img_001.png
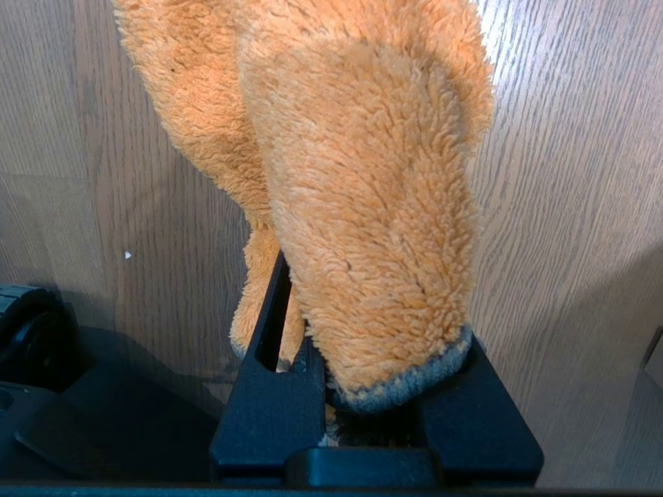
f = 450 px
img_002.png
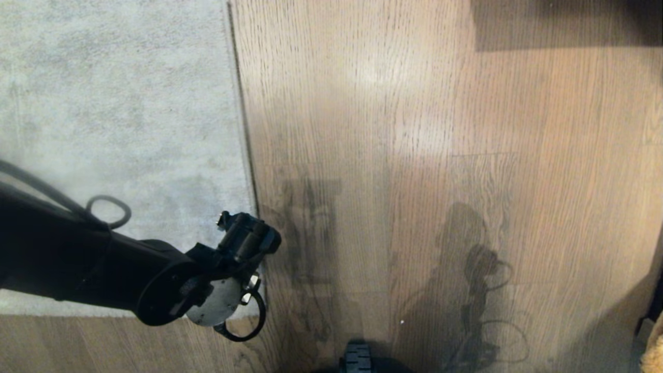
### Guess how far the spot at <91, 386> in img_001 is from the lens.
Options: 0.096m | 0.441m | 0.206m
0.441m

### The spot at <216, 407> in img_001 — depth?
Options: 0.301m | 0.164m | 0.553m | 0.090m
0.553m

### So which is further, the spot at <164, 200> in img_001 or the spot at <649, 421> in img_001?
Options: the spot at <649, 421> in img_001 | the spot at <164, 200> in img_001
the spot at <649, 421> in img_001

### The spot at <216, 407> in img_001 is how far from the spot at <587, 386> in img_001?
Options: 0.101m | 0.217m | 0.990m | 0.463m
0.463m

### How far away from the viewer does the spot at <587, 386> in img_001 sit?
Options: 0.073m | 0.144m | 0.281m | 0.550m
0.550m

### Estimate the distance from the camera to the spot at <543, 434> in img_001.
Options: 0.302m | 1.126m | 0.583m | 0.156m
0.583m

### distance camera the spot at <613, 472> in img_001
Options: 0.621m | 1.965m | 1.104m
0.621m

